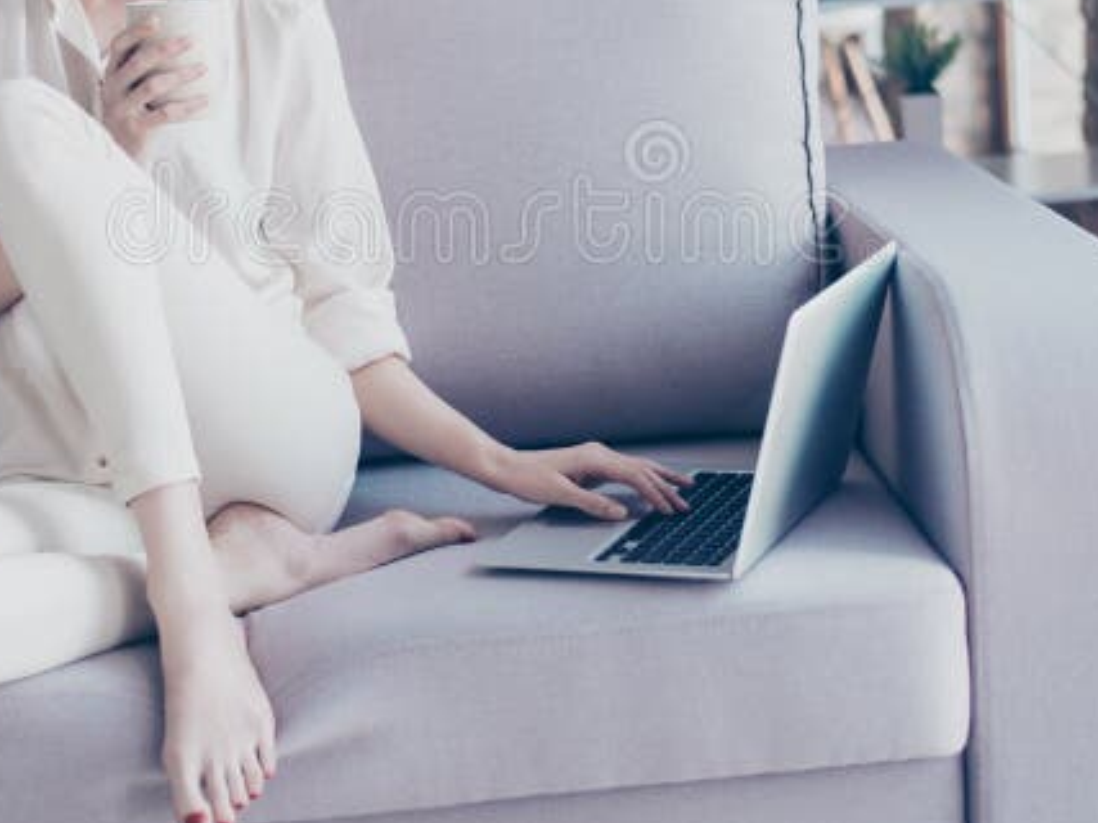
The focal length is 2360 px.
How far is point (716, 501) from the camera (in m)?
1.905
